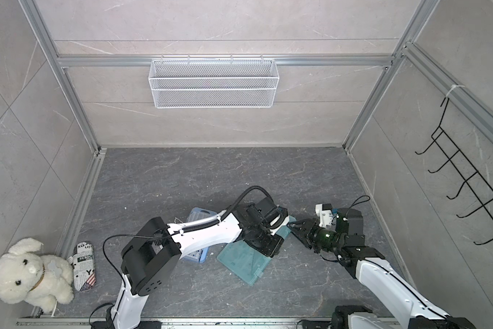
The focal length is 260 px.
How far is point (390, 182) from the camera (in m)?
1.007
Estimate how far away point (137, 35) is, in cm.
88.4
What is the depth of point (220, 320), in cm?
78.6
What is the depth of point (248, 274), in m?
0.801
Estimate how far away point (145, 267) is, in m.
0.497
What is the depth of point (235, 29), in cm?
86.5
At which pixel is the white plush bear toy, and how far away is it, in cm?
(21, 274), 69.2 cm
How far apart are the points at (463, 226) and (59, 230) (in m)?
1.286
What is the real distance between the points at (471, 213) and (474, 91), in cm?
31.6
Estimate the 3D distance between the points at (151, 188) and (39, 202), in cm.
39.1
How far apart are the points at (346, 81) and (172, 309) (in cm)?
102.2
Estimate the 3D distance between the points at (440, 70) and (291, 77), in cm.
43.3
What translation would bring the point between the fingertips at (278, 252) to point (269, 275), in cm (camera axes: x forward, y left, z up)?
4.1, 1.8, -8.5
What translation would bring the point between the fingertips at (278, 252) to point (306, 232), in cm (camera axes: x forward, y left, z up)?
-7.2, -6.0, 8.2
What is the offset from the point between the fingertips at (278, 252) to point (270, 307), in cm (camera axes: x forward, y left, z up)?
-2.3, 2.9, -15.7
